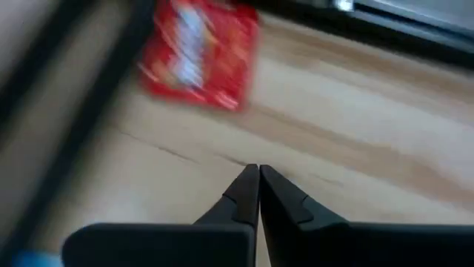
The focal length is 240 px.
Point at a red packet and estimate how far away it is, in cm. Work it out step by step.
Location: (196, 64)
Edges: (150, 41), (253, 60)
Apparent span = sqrt((253 - 150)**2 + (60 - 41)**2) = 105 px
True span ~ 7.2 cm
Distance from the camera = focal length * true span / apparent span = 240 * 7.2 / 105 = 16.5 cm
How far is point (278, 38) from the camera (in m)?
0.171
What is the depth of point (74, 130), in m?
0.148
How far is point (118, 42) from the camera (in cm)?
15.5
